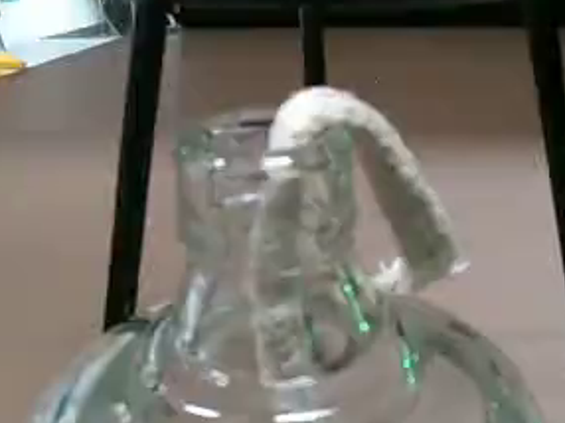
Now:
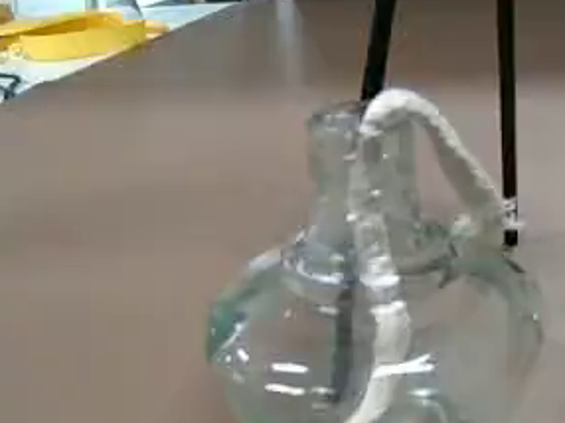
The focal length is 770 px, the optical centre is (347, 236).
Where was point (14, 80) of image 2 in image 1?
out of view
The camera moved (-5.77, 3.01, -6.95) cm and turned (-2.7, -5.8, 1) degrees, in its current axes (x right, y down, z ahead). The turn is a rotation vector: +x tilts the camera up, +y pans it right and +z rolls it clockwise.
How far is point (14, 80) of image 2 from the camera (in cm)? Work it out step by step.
Match in image 1: out of view, so can't triangulate
Depth ≈ 76.7 cm
